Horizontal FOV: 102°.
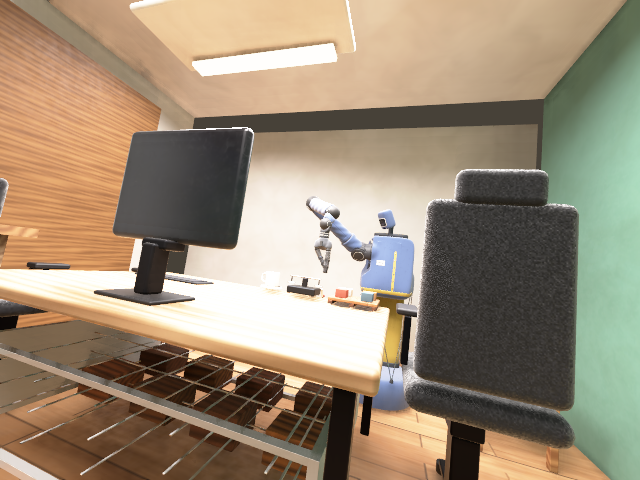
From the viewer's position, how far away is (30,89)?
6.561ft

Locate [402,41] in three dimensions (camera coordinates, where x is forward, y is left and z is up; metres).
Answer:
(2.086, -0.666, 1.602)

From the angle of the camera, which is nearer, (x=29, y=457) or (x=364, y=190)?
(x=29, y=457)

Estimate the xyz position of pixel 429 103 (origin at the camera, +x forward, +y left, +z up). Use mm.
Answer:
(2776, -1176, 1466)

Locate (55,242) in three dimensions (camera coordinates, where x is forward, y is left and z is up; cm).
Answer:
(223.2, 228.5, -2.2)

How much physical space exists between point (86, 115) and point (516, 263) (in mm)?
3388

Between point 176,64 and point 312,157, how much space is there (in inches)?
71.38

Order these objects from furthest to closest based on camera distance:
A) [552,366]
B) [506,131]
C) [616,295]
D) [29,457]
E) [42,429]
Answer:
[506,131], [616,295], [42,429], [29,457], [552,366]

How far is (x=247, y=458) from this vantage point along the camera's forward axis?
1227mm

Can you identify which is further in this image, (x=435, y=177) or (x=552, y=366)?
(x=435, y=177)

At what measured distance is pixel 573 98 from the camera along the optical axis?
204.8 cm

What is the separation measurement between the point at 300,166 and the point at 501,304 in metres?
3.23

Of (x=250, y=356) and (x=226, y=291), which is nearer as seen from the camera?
(x=250, y=356)

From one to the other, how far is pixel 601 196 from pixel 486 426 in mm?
1760

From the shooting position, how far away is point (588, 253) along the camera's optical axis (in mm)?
1727

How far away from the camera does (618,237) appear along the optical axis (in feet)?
4.93

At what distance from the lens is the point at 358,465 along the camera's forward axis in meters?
1.27

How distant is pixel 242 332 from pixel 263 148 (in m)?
3.68

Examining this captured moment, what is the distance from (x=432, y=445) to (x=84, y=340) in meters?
1.98

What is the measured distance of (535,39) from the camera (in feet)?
6.33

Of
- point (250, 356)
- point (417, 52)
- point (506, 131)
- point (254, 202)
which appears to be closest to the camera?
point (250, 356)

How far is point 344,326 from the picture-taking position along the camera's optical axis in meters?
0.89

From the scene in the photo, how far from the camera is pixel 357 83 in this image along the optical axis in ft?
8.58
